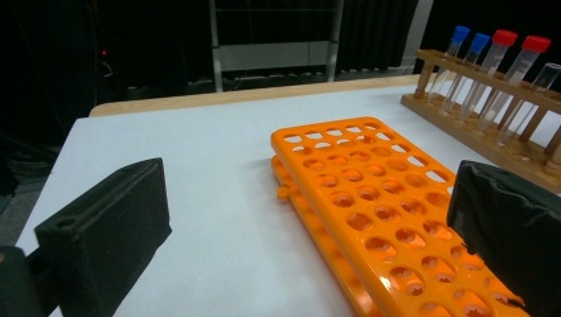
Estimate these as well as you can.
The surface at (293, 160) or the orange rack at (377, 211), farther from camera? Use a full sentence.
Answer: Measured from the camera, the farther of the surface at (293, 160) and the orange rack at (377, 211) is the surface at (293, 160).
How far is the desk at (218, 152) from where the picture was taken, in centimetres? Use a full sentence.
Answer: The z-distance from the camera to the desk at (218, 152) is 33.5cm.
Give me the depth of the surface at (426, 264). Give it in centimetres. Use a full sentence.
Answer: The surface at (426, 264) has a depth from the camera of 16.7cm.
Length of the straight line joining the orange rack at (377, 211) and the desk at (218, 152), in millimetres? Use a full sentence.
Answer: A string stretched from the orange rack at (377, 211) to the desk at (218, 152) would measure 199mm.
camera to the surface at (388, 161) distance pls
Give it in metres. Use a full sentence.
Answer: The depth of the surface at (388, 161) is 0.247m.
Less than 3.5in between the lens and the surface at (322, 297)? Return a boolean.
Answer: False
